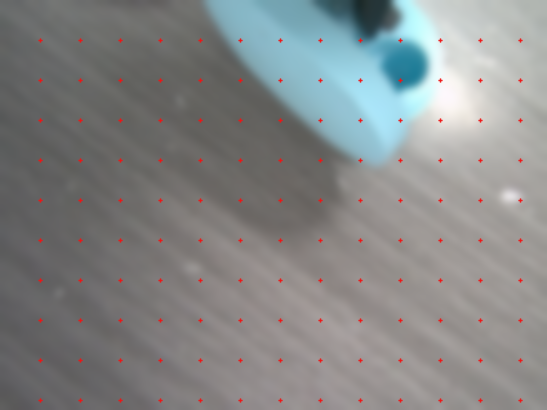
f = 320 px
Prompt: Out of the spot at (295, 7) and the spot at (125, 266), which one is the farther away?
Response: the spot at (125, 266)

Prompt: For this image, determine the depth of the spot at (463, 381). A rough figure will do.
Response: 10 cm

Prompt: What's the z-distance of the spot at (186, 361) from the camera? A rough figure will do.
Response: 11 cm

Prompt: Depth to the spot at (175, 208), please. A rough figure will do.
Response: 11 cm

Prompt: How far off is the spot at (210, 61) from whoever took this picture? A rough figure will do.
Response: 12 cm

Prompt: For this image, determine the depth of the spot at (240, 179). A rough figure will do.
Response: 11 cm

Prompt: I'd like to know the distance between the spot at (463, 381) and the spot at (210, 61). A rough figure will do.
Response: 13 cm

